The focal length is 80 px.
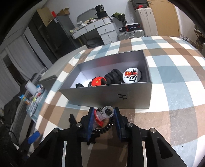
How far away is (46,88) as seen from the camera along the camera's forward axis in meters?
0.58

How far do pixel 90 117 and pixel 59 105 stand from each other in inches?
7.43

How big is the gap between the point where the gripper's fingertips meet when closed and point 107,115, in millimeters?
8

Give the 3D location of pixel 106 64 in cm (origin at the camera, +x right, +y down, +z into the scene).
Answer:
(0.4, -5.9, 18.9)

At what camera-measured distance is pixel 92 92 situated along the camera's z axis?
12.2cm

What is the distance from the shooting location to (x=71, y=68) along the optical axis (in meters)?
0.40

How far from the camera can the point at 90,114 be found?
0.10 metres

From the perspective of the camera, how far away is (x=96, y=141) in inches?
4.57

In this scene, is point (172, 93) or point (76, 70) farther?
point (76, 70)

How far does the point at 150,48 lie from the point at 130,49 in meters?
0.09

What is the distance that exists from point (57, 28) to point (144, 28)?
1.88 m

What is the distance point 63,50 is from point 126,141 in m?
2.33

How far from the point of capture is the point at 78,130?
0.227 ft

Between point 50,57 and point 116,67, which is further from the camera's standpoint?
point 50,57

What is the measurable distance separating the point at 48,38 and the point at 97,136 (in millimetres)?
2636

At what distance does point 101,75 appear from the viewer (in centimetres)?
22.0

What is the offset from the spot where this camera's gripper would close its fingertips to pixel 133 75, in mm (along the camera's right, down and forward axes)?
(60, -66, 29)

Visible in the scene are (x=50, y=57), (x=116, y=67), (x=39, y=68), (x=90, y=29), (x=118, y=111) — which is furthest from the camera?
(x=39, y=68)

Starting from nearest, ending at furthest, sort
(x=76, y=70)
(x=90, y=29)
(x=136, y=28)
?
1. (x=76, y=70)
2. (x=136, y=28)
3. (x=90, y=29)

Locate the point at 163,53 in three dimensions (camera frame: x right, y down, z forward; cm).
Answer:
(20.4, -12.4, 19.6)

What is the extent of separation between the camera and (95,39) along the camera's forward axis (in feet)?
5.41

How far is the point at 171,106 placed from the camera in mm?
100

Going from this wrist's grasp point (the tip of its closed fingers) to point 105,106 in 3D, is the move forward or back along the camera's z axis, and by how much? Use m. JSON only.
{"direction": "forward", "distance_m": 0.021}

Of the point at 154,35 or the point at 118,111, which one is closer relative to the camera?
the point at 118,111

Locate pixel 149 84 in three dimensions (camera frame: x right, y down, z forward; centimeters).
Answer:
(5.1, -0.5, 7.8)

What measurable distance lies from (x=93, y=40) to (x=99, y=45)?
20.2 cm

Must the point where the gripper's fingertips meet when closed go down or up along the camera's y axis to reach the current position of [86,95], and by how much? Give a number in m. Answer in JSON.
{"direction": "up", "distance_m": 0.025}
